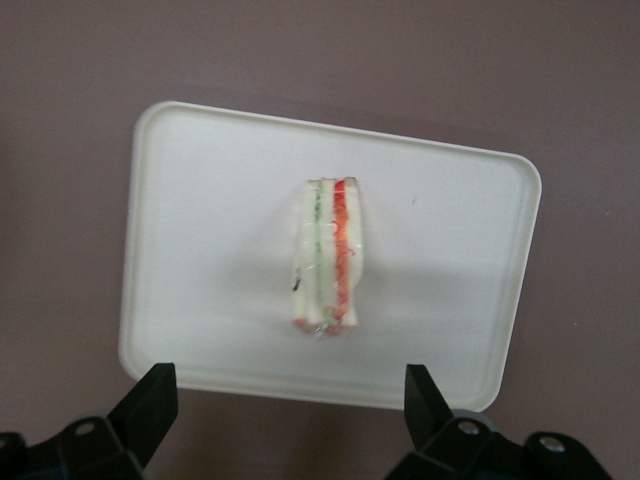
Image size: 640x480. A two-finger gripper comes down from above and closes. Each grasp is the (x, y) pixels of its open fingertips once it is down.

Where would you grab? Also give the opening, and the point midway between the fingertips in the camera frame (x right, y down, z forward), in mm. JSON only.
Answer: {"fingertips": [[285, 251], [371, 254]], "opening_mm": 75, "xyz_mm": [5, 6, 335]}

